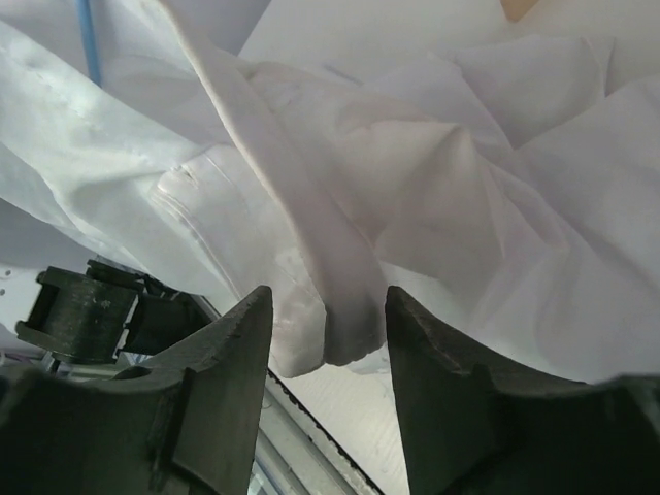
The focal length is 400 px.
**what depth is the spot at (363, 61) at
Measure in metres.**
Around 0.441m.

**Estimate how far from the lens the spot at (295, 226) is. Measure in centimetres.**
Estimated at 12.5cm.

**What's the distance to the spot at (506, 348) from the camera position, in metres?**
I'd estimate 0.222m.

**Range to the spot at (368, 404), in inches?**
11.9in, roughly.

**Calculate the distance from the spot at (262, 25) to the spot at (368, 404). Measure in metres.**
Best guess: 0.569m.

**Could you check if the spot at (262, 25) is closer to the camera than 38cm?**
No

